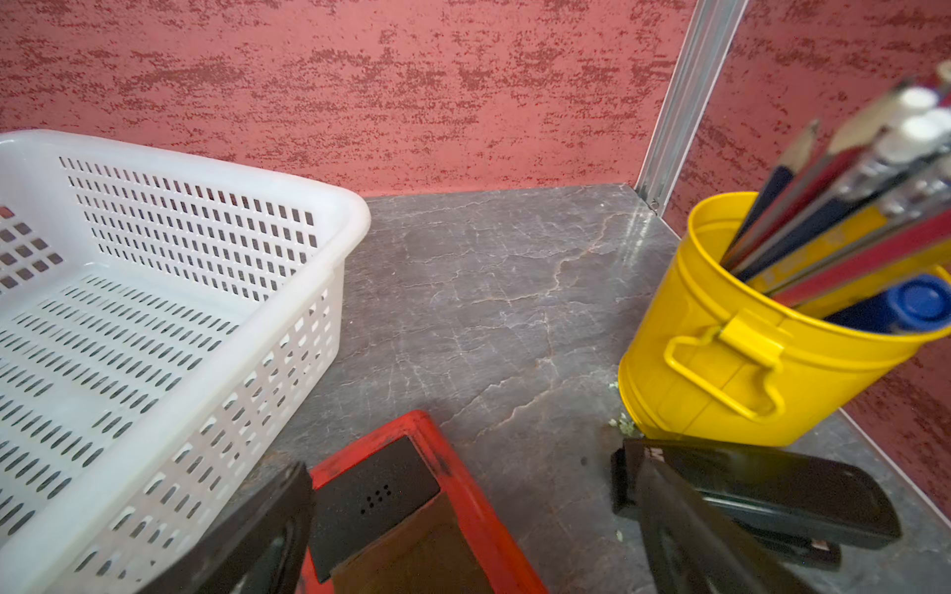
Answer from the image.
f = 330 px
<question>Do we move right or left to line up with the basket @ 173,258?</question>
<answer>Left.</answer>
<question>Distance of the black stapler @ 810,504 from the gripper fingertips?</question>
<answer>15 centimetres.</answer>
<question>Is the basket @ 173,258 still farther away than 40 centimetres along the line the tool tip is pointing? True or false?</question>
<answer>False.</answer>
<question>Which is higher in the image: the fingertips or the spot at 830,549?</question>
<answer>The fingertips.</answer>
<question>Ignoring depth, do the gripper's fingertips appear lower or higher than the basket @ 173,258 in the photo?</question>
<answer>Lower.</answer>
